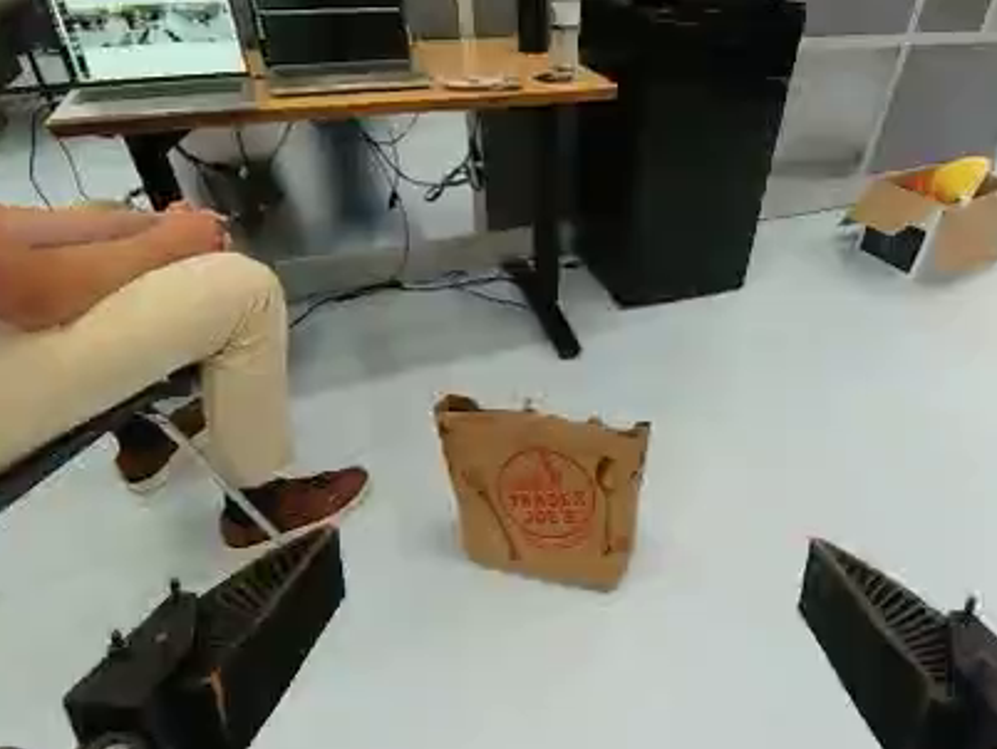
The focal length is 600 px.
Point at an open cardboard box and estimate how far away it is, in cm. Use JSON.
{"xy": [963, 239], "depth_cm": 201.4}
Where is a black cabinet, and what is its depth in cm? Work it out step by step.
Location: (688, 142)
Edge pixels: (578, 135), (774, 146)
Size in the image = √((774 − 578)² + (146 − 135)²) = 196 px
Physical size ≈ 57.2 cm
Depth = focal length × physical size ÷ size in the image = 600 × 57.2 ÷ 196 = 175.1 cm
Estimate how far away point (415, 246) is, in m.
1.95
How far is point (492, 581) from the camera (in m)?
1.14
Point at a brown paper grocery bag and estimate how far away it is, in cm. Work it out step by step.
Location: (544, 499)
Edge pixels: (450, 483), (636, 509)
Size in the image = √((636 − 450)² + (509 − 483)²) = 188 px
Physical size ≈ 33.8 cm
Depth = focal length × physical size ÷ size in the image = 600 × 33.8 ÷ 188 = 107.9 cm
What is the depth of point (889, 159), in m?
2.49
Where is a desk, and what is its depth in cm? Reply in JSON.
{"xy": [350, 105], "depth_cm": 103.7}
